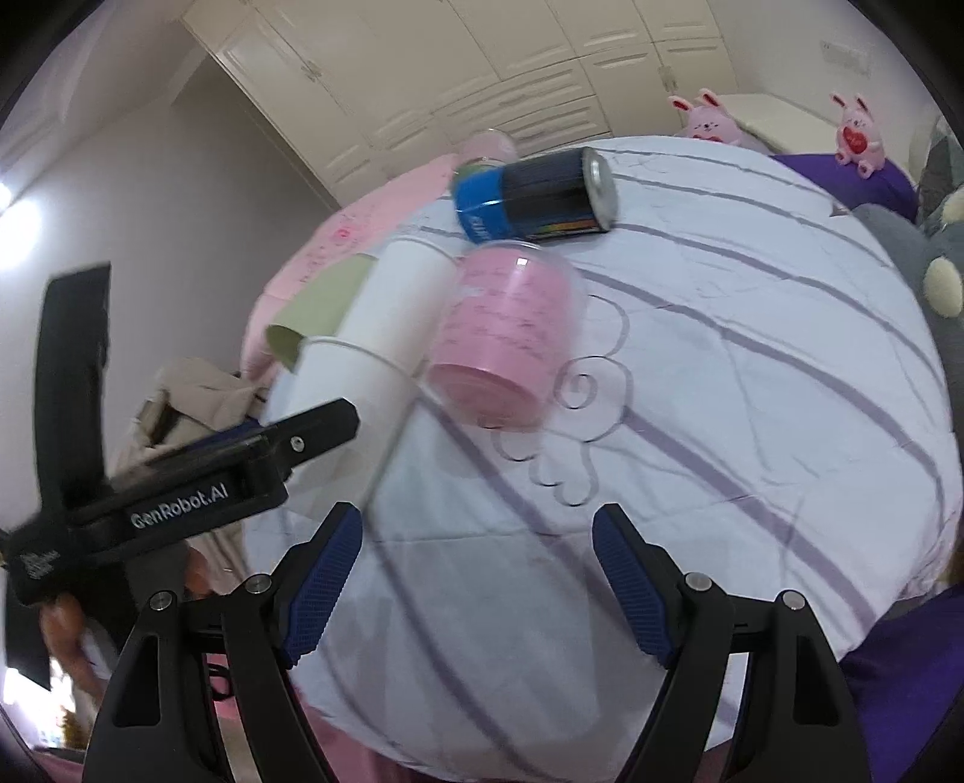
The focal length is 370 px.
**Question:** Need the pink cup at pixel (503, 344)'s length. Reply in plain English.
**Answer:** Somewhere around 8.7 centimeters.

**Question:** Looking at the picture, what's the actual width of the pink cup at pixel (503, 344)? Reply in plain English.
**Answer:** Best guess: 5.5 centimeters.

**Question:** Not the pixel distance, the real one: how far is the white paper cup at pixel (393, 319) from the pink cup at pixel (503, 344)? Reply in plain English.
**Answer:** Approximately 8.9 centimeters.

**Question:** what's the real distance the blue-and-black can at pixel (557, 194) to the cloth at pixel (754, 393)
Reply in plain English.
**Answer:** Roughly 16.9 centimeters.

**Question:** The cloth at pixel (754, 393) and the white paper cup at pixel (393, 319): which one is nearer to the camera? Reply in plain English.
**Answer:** The cloth is nearer.

